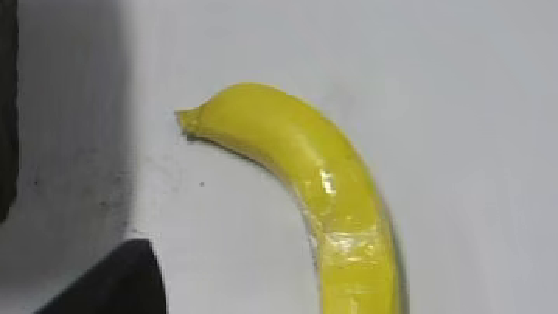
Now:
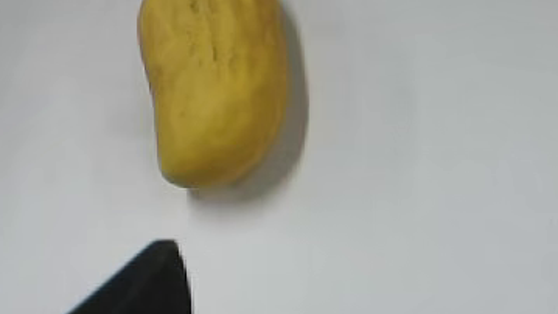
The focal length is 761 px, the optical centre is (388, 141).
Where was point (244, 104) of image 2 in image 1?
out of view
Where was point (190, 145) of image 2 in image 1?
out of view
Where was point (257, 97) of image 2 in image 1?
out of view
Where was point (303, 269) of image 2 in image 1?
out of view
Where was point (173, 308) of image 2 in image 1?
on the gripper
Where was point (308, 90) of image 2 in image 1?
out of view
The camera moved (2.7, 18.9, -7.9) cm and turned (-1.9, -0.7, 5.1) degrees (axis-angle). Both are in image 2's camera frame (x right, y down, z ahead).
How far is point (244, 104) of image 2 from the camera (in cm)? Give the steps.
In image 1: out of view, so can't triangulate
Depth ≈ 31.2 cm
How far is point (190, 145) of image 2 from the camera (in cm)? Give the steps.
In image 1: out of view, so can't triangulate
Depth ≈ 30.6 cm
